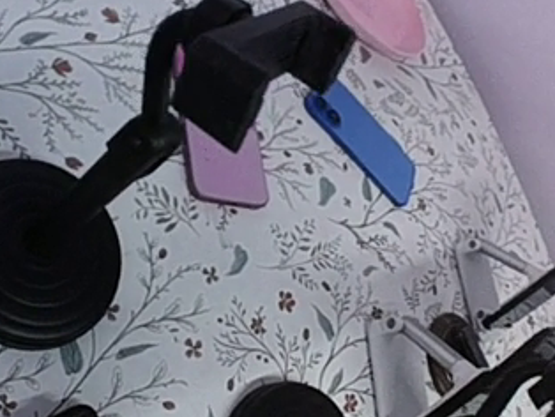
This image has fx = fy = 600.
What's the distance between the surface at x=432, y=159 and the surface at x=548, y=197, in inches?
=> 11.6 inches
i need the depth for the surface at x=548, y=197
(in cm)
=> 85.4 centimetres
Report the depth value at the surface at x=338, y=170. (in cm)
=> 54.9 centimetres
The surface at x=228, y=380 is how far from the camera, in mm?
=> 383 millimetres
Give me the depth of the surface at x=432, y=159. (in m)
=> 0.680 metres
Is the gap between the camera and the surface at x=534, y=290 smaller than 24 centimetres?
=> no
